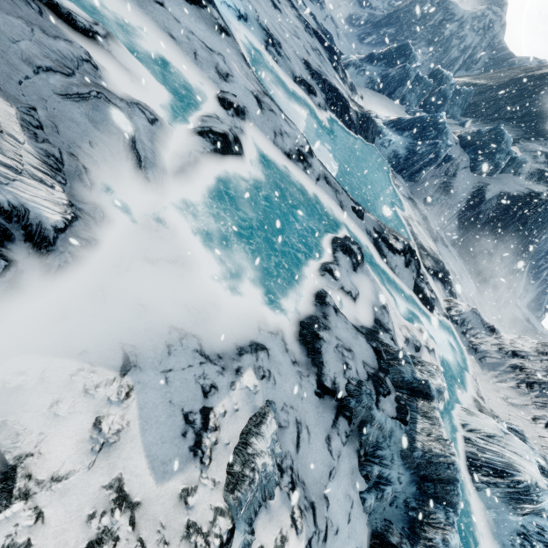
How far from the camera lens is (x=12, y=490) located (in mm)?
1967

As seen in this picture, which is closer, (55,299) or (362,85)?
(55,299)

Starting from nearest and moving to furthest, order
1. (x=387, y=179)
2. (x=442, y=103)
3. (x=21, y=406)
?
(x=21, y=406) < (x=387, y=179) < (x=442, y=103)

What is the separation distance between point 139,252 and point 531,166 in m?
48.0

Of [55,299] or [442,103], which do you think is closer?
[55,299]

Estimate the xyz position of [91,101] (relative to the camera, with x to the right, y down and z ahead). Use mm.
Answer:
(-2679, -2520, 4132)

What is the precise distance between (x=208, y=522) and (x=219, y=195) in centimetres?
528

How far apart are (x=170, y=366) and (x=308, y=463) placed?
2.45 meters

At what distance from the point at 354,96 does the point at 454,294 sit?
2416 cm

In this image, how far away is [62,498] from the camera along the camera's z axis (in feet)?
6.81

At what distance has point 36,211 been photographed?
286 cm

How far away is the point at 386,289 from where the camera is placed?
10.5m

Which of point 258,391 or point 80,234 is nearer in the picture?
point 80,234

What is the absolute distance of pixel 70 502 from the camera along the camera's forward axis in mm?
2090

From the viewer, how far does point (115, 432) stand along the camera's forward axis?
8.33 feet

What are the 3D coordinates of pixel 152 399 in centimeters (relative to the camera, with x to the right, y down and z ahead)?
(-127, 131, 292)

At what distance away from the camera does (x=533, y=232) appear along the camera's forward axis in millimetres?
32392

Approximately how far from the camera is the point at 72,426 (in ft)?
7.88

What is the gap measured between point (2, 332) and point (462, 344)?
57.8 ft

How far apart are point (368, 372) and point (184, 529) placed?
425 centimetres

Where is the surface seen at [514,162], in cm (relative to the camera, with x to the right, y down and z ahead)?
(2834, -1318, 3343)

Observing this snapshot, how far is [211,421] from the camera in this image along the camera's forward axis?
3.10 m

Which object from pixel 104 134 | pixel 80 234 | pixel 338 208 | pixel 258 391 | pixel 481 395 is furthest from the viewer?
pixel 481 395
